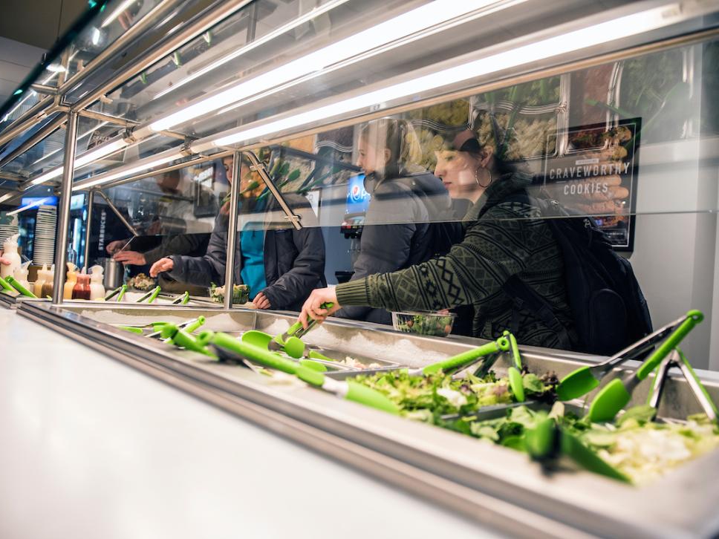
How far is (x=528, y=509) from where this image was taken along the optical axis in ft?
1.18

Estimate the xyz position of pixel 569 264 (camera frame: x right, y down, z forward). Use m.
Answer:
(0.77, -0.02, 1.86)

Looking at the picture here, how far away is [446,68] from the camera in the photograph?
0.96 m

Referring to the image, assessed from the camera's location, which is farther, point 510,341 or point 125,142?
point 125,142

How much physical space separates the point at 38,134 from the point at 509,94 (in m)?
2.26

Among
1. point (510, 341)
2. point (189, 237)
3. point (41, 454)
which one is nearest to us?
point (41, 454)

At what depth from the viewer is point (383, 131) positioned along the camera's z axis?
4.67 ft

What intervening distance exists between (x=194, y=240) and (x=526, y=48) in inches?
127

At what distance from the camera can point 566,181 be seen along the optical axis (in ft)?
3.66

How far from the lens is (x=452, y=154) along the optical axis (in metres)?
1.38

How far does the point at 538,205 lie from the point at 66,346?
114 cm

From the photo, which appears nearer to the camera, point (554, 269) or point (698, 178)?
point (698, 178)

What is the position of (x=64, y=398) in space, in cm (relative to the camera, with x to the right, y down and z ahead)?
(-43, 19, 77)

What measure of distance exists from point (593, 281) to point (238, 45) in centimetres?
143

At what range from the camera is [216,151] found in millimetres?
2050

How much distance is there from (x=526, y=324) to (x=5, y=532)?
5.65 ft

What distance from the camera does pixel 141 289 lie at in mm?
3394

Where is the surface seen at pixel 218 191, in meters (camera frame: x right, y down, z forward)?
(-0.62, -0.34, 2.30)

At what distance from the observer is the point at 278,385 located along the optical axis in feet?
2.22

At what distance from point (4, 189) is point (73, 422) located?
385cm

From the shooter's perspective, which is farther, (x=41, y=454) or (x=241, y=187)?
(x=241, y=187)

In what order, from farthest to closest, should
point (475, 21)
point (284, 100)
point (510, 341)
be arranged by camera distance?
point (284, 100) > point (510, 341) > point (475, 21)

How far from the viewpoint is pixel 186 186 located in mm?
2474
